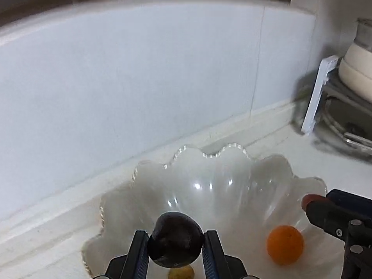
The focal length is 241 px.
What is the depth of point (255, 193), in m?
0.302
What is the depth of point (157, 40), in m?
0.223
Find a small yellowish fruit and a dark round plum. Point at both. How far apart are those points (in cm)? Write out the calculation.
Small yellowish fruit: pixel (180, 276), depth ≈ 22.6 cm
Dark round plum: pixel (175, 246), depth ≈ 11.0 cm
Offset in the image plane ≈ 6.8 cm
Depth offset = 22.6 - 11.0 = 11.6 cm
Total distance = sqrt(offset in the image plane^2 + depth offset^2) = sqrt(6.8^2 + 11.6^2) = 13.4 cm
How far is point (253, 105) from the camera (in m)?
0.390
